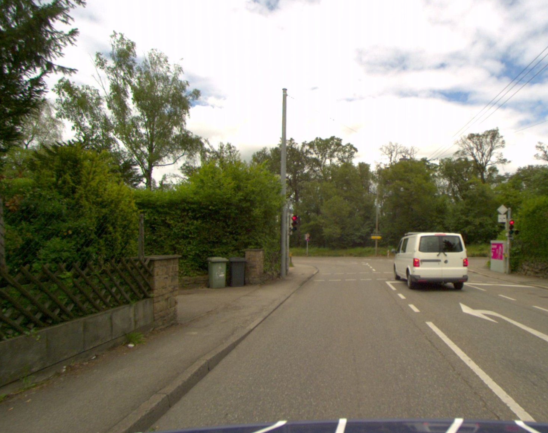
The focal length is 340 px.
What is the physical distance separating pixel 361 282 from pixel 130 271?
10.8m

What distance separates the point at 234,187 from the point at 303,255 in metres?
39.7

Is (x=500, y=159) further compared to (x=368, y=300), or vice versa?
(x=500, y=159)

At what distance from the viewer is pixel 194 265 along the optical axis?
41.3ft

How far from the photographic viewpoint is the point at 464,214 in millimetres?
40359

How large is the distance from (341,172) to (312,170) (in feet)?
18.1

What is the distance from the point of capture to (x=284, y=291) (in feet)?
40.4

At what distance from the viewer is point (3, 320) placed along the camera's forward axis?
4.17 meters

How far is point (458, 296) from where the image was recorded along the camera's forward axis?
381 inches

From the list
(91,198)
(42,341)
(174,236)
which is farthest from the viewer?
(174,236)

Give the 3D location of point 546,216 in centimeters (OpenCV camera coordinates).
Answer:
(1202, -7, 1313)

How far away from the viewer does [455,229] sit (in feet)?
140

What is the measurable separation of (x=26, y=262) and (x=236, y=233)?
27.3 ft

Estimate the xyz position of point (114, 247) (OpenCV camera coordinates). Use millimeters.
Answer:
(-2494, 530, 6255)

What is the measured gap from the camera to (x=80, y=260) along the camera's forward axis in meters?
5.60

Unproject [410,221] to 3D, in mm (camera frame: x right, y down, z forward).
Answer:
(19253, 623, 45353)

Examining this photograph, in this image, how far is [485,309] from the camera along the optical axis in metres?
7.49

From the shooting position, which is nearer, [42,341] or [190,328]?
[42,341]

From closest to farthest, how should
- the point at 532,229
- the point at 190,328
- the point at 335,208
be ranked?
the point at 190,328 → the point at 532,229 → the point at 335,208

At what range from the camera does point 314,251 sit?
169 ft

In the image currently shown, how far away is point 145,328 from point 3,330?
195cm

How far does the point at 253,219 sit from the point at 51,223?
816 centimetres

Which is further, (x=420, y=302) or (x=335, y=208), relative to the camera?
(x=335, y=208)
